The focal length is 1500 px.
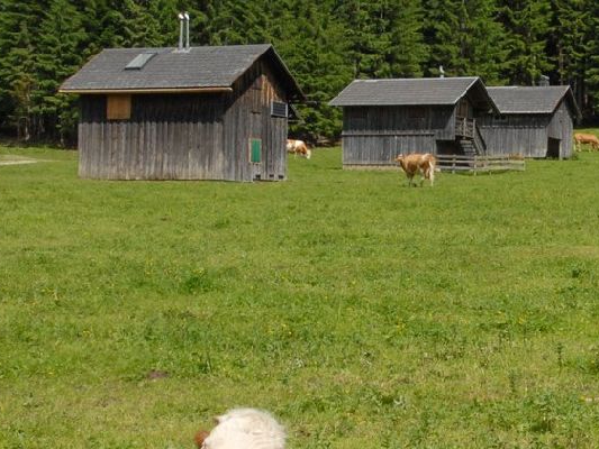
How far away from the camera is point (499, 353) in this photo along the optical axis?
13.2 meters

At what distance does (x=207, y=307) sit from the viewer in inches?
662

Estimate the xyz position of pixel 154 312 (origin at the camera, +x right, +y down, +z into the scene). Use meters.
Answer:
(-1.49, 0.93, 16.49)

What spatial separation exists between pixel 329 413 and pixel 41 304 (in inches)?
282

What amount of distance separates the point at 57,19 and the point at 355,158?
28.6 m

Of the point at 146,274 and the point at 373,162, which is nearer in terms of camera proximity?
the point at 146,274

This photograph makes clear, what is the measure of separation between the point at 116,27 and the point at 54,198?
165 feet

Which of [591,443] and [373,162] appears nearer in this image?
[591,443]

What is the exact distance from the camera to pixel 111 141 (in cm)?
4372

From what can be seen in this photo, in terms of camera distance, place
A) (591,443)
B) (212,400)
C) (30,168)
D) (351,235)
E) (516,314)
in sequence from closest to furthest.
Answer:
1. (591,443)
2. (212,400)
3. (516,314)
4. (351,235)
5. (30,168)

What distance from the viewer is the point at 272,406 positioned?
11039 mm

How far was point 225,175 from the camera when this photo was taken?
4252cm

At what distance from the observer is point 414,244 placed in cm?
2344

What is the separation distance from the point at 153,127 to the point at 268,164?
3.36 metres

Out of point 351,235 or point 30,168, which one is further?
point 30,168

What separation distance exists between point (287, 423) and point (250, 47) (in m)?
34.2

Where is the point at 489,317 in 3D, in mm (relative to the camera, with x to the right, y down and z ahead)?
(1949, 962, 15502)

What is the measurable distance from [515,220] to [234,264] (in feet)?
26.9

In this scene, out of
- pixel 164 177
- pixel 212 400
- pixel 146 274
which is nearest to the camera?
pixel 212 400

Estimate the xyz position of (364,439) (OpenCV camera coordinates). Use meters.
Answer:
(0.42, 1.37, 9.66)

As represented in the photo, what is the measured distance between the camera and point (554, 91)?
222 feet

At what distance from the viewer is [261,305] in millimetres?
16773

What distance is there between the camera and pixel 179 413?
439 inches
